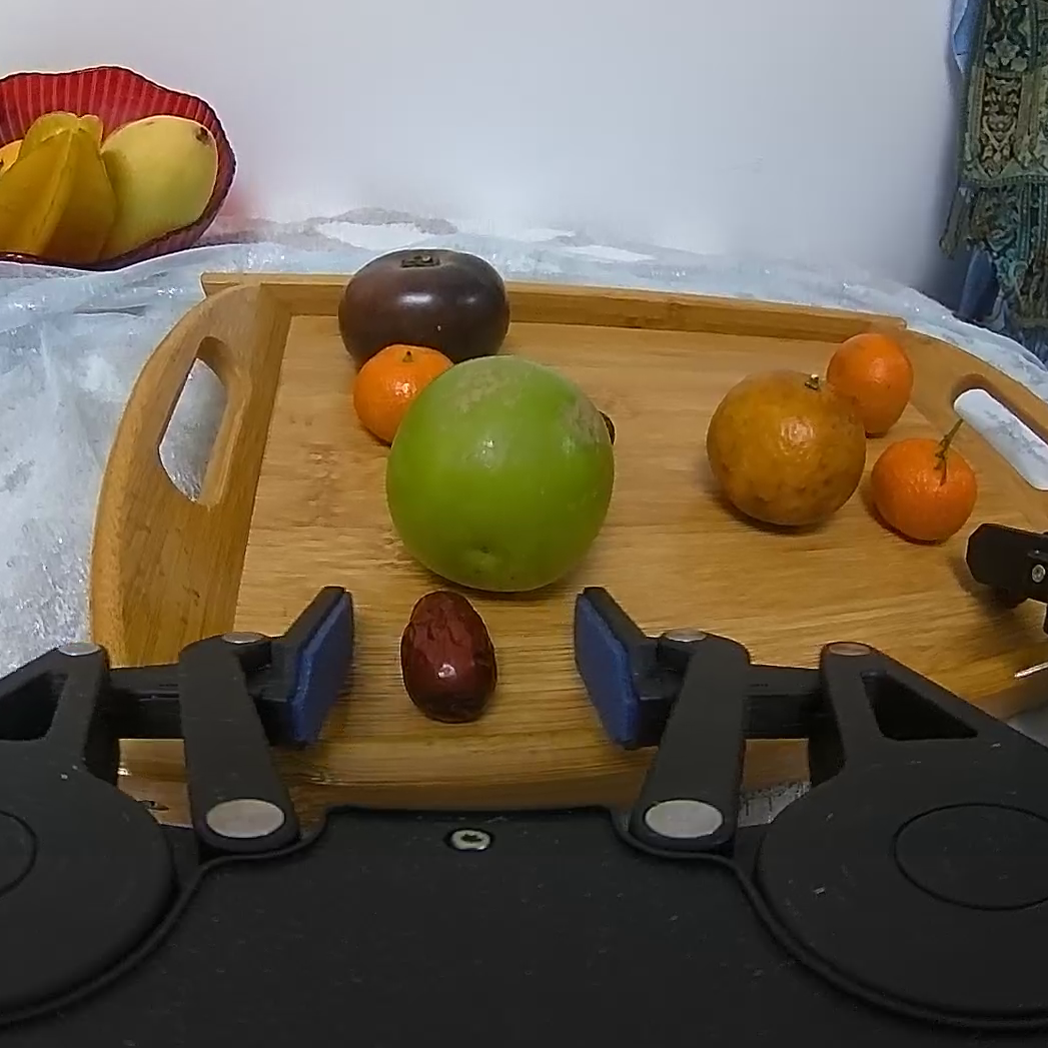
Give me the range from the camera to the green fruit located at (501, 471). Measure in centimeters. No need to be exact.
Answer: ~17 centimeters
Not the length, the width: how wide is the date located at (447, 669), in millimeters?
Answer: ~21 millimeters
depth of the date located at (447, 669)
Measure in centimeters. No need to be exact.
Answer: ~15 centimeters
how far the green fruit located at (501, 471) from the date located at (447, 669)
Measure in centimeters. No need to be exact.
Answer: ~5 centimeters
